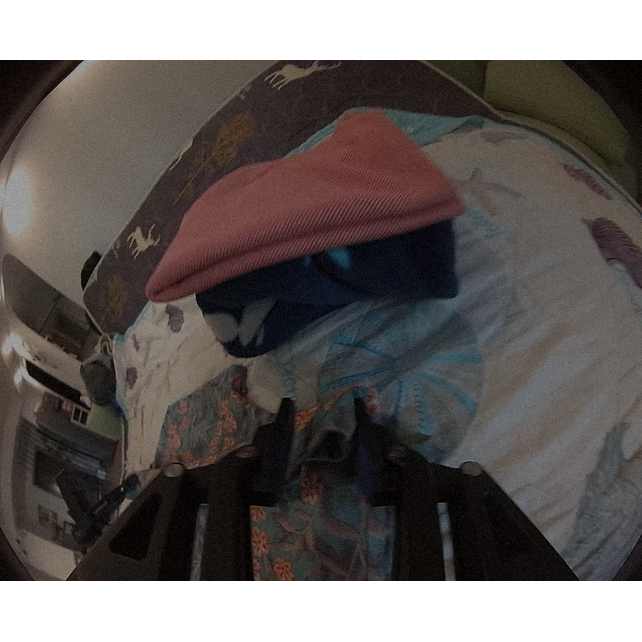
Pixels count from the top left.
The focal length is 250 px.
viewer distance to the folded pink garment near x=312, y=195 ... 11.0 centimetres.
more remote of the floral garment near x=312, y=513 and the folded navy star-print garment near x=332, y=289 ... The folded navy star-print garment.
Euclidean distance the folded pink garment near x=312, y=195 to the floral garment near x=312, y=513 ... 16.5 centimetres.
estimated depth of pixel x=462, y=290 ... 13.9 centimetres.
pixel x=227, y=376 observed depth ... 22.9 centimetres.
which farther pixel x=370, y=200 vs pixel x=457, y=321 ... Pixel x=457, y=321.
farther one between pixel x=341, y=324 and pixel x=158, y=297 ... Pixel x=341, y=324.
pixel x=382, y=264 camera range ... 11.9 centimetres.
